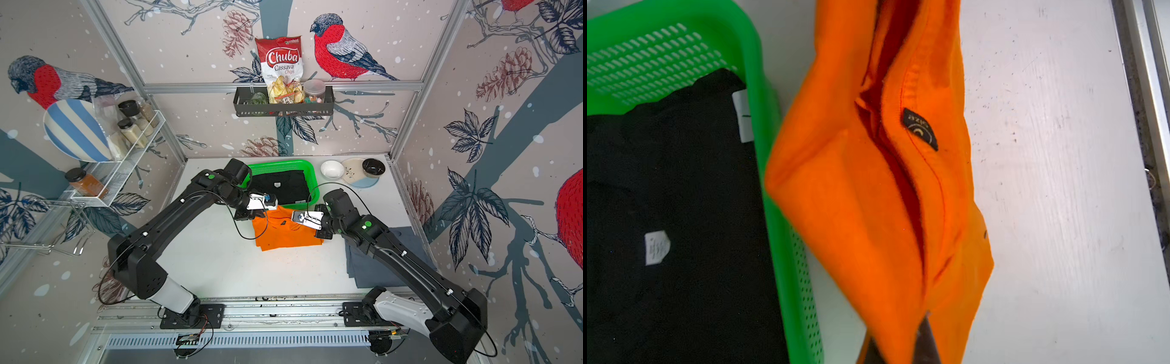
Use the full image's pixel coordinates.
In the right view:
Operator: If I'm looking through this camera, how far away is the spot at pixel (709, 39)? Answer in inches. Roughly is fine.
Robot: 10
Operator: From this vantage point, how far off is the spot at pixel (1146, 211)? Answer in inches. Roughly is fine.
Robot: 10
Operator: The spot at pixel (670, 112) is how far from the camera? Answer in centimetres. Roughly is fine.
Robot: 31
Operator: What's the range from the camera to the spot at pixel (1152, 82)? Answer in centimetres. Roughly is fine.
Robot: 24
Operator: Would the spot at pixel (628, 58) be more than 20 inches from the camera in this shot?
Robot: no
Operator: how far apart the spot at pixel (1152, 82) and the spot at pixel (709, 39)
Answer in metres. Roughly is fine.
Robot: 0.41
